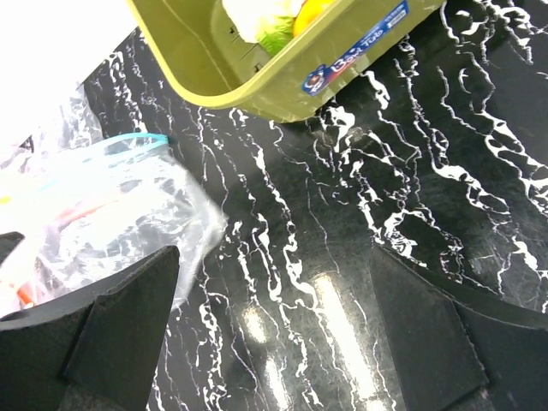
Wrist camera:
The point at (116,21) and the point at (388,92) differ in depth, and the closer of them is the point at (388,92).
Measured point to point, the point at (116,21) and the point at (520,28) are 59.7 cm apart.
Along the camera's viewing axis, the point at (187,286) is 53.0 cm out.
